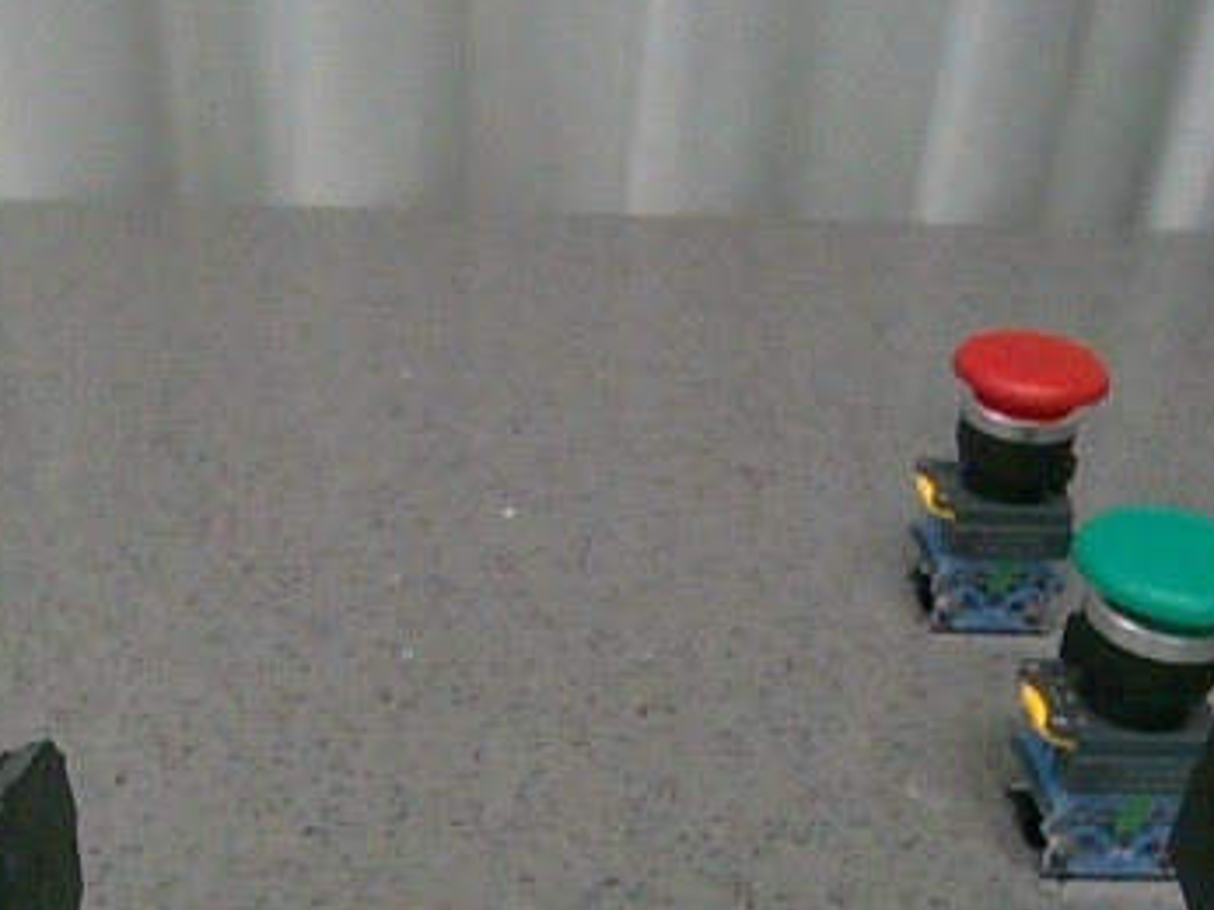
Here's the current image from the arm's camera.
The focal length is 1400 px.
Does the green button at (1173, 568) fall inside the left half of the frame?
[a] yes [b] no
b
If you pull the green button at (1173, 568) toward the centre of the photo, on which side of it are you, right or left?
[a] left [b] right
a
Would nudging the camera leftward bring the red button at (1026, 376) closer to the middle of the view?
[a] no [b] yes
a
